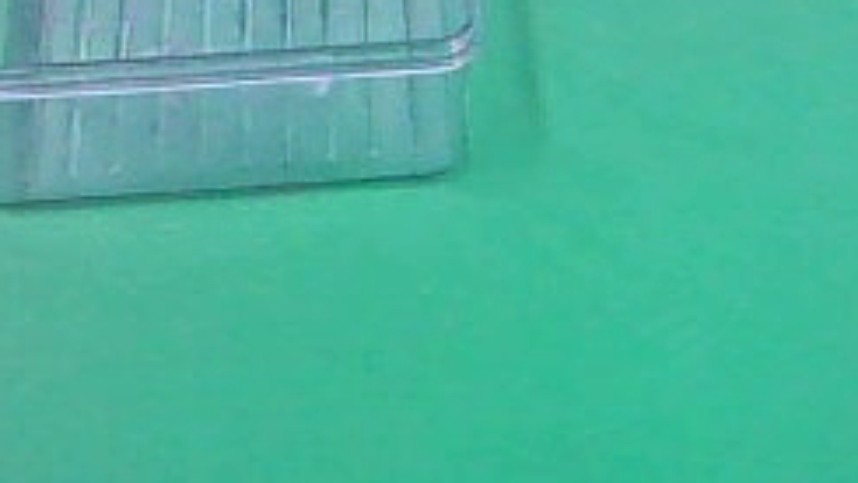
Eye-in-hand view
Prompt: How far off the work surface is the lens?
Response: It's 33.2 centimetres up.

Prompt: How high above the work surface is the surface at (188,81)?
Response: It's 4.5 centimetres up.

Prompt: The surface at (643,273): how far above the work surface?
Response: Its height is 0.0 centimetres.

